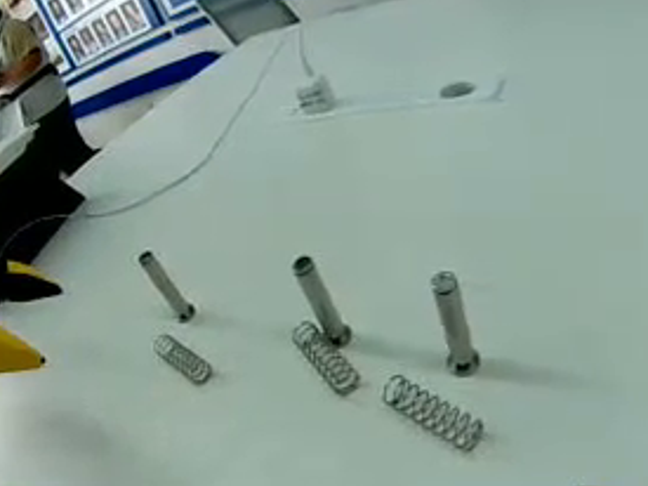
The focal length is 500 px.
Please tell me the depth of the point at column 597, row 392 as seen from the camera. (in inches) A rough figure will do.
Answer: 8
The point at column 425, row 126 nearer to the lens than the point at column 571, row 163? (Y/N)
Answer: N
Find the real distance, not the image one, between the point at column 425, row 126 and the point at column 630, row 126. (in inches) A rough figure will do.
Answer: 8
